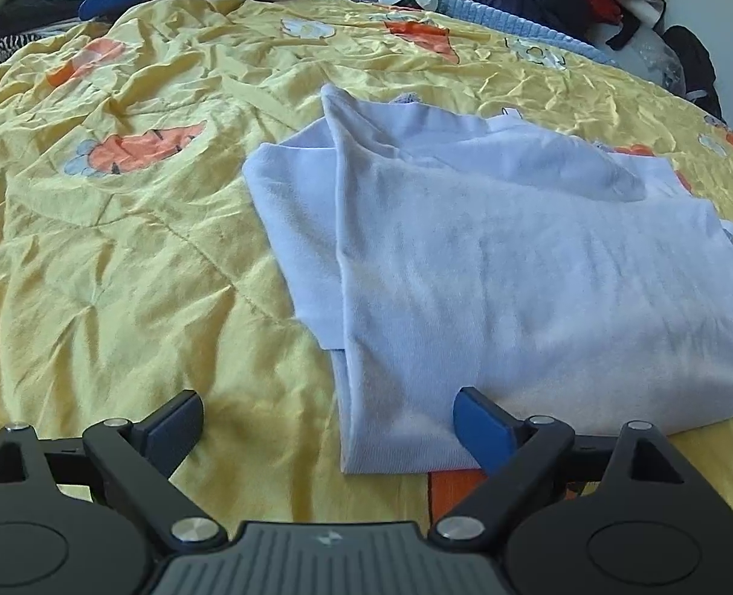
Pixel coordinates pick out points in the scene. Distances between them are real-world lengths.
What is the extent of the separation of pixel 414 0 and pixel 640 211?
57.5 cm

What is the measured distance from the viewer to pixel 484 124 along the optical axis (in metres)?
0.303

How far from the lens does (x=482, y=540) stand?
0.059 m

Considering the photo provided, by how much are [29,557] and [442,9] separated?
2.994ft

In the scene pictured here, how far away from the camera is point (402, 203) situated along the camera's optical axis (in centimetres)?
22.7

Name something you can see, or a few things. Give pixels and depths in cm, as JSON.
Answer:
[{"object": "yellow carrot-print quilt", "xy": [62, 262], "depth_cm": 17.9}, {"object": "pale lilac knit garment", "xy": [527, 274], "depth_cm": 21.2}]

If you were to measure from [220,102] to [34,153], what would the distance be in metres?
0.139

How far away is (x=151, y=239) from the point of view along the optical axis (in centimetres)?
19.6

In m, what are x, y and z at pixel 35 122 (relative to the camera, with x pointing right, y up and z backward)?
(-0.234, 0.127, -0.241)

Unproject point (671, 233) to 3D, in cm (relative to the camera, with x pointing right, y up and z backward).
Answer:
(21.2, 4.3, -25.8)

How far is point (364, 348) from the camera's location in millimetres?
170

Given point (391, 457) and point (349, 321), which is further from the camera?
point (349, 321)

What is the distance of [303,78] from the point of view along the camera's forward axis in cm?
31.7

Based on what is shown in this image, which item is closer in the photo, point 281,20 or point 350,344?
point 350,344

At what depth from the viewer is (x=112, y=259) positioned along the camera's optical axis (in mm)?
184

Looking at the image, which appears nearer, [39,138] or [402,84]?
[39,138]

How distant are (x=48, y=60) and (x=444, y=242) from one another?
0.499 metres

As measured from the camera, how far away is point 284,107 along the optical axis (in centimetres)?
29.1
